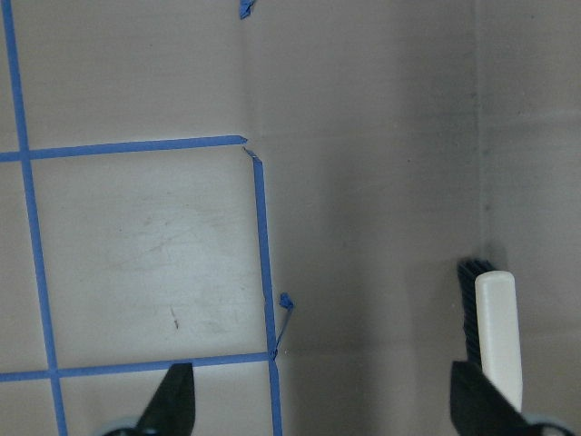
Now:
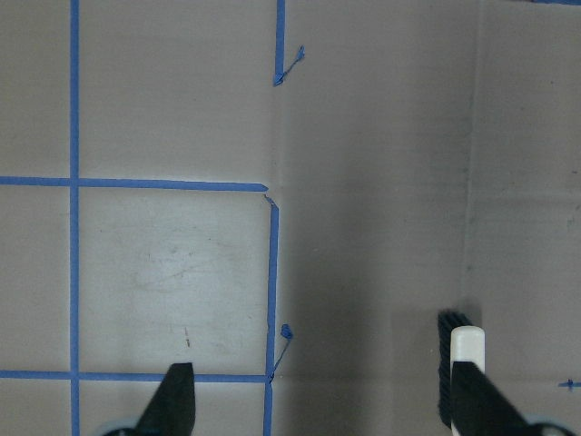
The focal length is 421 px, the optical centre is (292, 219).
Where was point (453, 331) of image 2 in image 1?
[477, 279]
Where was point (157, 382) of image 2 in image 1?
[147, 374]
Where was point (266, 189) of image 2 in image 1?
[245, 140]
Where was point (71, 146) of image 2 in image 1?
[16, 114]
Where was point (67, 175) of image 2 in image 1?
[16, 148]
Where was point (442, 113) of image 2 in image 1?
[440, 31]
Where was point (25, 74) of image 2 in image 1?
out of view
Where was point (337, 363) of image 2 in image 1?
[347, 331]
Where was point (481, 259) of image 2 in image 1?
[500, 196]
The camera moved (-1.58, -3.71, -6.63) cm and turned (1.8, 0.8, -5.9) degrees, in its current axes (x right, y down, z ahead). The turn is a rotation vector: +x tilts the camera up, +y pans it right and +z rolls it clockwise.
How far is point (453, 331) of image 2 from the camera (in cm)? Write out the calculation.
Match in image 1: (477, 279)
Lens distortion: small
Corrected for the turn = (477, 279) rotated by (-1.8, -0.8, 5.9) degrees = (463, 311)
Parallax in y = 311 - 331 = -20 px
Pixels from centre = 311 - 219 = 92 px
Depth = (focal length * move down - pixels from centre * move ahead) / parallax = (421 * (-3.71) - 92 * (-6.63)) / (-20) = (-1561.91 - (-609.96)) / (-20) = -951.95 / (-20) = 47.6 cm
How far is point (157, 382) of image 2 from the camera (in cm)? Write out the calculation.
Match in image 1: (147, 374)
Lens distortion: small
Corrected for the turn = (147, 374) rotated by (-1.8, -0.8, 5.9) degrees = (123, 374)
Parallax in x = 123 - 157 = -34 px
Pixels from centre = 123 - 292 = -169 px
Depth = (focal length * move right - pixels from centre * move ahead) / parallax = (421 * (-1.58) - (-169) * (-6.63)) / (-34) = (-665.18 - 1120.47) / (-34) = -1785.65 / (-34) = 52.5 cm
